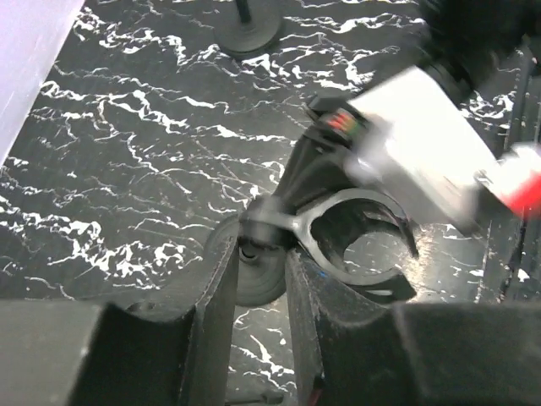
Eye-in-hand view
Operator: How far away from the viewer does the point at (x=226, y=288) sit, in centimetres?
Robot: I'd estimate 8.8 cm.
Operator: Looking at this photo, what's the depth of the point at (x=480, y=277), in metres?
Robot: 0.377 m, roughly.
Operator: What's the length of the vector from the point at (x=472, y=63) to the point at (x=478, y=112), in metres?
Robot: roughly 0.297 m
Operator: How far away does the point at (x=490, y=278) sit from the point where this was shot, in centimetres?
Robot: Its depth is about 37.7 cm.
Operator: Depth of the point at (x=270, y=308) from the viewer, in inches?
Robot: Maybe 15.9 in.
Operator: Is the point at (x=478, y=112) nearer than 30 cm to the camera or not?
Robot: Nope.
